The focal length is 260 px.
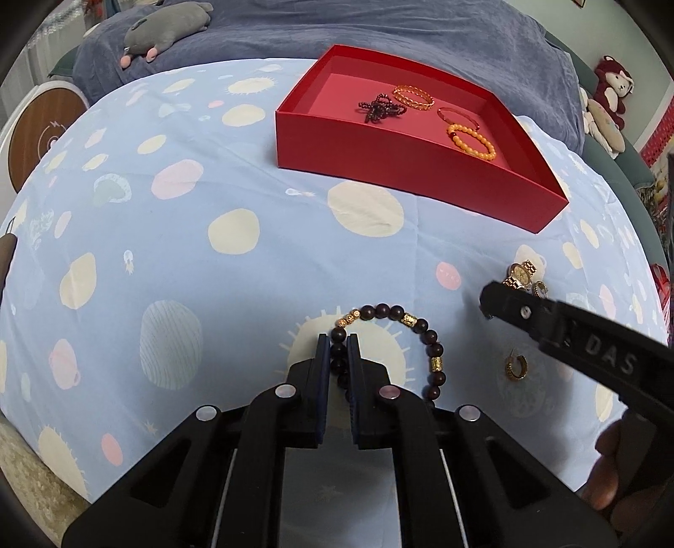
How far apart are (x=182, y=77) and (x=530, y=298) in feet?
1.688

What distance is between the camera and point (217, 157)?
18.0 cm

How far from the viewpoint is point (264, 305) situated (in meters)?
0.131

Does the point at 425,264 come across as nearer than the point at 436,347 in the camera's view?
No

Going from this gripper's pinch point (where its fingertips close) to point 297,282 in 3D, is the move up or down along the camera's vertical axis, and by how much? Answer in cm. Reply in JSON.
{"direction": "up", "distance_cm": 3.0}

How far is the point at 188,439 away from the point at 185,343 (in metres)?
0.075

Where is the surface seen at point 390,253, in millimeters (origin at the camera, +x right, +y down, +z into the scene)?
(32, -13, 157)

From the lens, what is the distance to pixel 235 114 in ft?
0.707

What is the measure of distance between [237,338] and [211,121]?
8.68 inches

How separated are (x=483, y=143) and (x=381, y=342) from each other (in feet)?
0.907

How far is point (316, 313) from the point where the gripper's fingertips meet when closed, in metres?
0.018

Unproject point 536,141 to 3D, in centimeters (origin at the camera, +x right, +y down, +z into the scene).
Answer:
(34.1, -22.7, 30.1)

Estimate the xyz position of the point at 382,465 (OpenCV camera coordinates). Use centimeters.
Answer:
(2.2, 9.4, 10.0)

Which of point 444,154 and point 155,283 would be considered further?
point 444,154

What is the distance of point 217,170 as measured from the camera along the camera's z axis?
6.83 inches

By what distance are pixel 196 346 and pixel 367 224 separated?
4.92 inches

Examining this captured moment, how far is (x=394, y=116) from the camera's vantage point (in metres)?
0.243

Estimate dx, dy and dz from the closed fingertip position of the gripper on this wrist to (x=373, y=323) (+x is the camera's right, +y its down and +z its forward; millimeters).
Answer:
(19, -9, 4)

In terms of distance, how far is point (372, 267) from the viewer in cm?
15.1

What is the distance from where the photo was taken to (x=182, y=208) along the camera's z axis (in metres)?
0.153

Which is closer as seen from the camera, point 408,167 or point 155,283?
point 155,283

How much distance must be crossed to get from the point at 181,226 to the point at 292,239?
0.252 ft

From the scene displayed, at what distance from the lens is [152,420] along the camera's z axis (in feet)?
0.304

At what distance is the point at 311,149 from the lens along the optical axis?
0.162m

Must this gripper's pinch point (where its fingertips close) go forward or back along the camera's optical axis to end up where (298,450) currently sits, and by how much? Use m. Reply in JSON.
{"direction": "back", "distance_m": 0.030}
